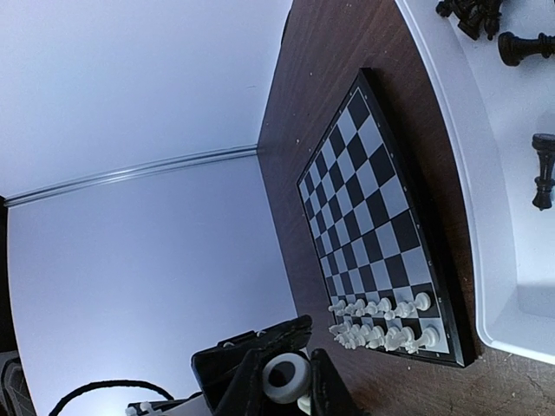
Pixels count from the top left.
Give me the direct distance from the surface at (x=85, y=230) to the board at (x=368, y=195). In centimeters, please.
roughly 85.4 cm

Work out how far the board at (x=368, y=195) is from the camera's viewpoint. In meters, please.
roughly 0.290 m

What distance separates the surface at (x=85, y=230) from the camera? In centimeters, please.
roughly 77.4 cm

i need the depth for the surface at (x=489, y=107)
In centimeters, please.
roughly 14.4 cm

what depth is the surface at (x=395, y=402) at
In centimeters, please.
roughly 31.3 cm

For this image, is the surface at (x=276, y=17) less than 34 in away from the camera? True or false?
true

